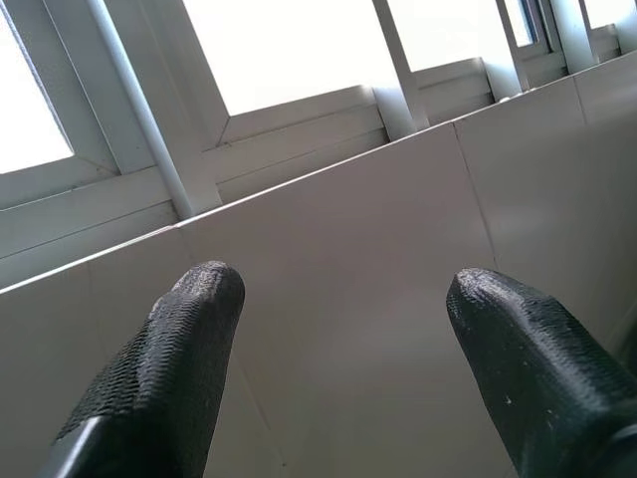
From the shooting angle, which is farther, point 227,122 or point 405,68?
point 405,68

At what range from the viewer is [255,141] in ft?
0.91

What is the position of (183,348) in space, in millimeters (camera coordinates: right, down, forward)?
(-23, 18, 67)

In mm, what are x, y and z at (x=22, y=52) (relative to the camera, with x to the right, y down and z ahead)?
(-161, -101, 218)

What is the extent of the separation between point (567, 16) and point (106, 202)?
628mm

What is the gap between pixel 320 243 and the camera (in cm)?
21.4

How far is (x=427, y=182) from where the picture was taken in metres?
0.26

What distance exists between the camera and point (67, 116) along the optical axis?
0.22 meters

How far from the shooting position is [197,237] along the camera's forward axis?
0.18m

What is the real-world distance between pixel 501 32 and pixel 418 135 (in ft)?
0.84

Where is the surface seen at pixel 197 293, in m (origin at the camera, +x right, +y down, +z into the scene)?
(-0.025, 0.011, 0.082)

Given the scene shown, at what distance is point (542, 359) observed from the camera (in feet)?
0.21

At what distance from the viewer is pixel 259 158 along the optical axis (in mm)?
277

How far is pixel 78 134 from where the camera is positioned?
22.5 cm

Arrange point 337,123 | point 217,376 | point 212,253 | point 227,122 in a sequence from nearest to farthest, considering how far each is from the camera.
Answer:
point 217,376, point 212,253, point 227,122, point 337,123

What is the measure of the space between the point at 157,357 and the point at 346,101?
296 millimetres

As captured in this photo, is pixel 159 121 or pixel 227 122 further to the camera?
pixel 227 122

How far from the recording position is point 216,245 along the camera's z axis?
0.603ft

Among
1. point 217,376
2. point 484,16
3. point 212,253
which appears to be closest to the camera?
point 217,376

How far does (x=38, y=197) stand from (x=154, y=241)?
0.09 metres

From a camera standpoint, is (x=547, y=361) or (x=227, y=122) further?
(x=227, y=122)

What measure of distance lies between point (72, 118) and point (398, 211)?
0.19 m

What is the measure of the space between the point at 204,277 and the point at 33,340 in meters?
0.10
